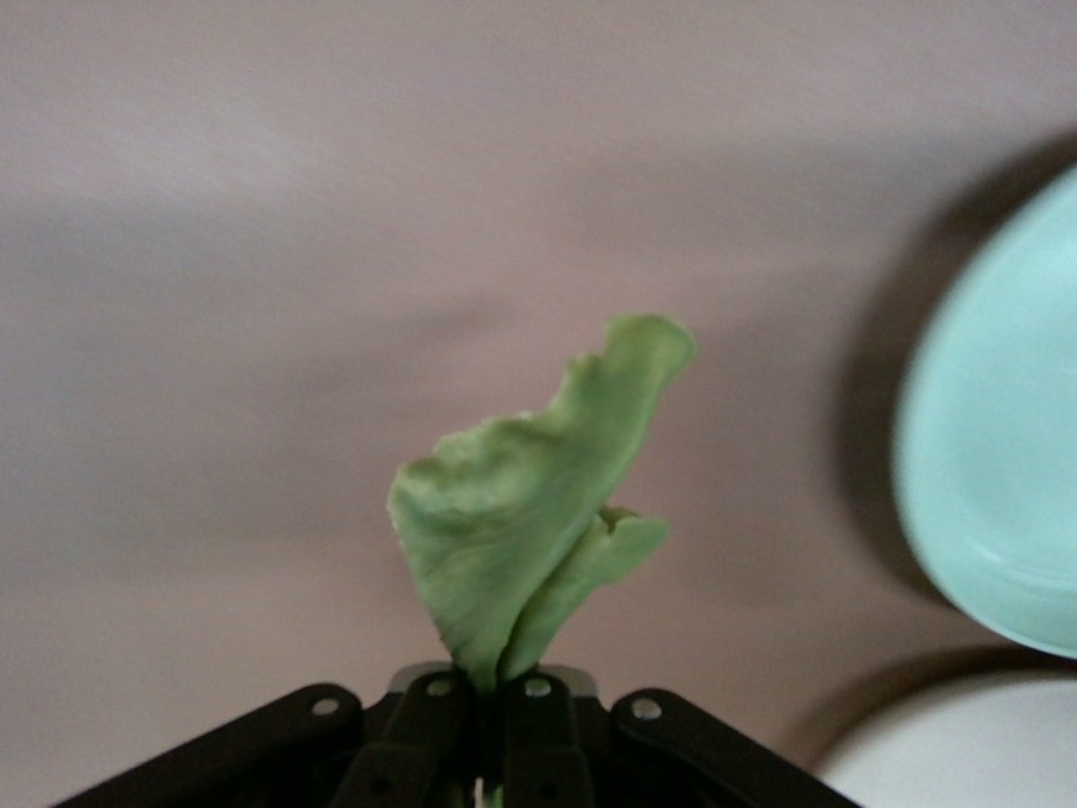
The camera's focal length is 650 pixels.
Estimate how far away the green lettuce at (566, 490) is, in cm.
13.2
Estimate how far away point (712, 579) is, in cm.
26.7
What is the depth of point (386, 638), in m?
0.28
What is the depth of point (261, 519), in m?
0.26
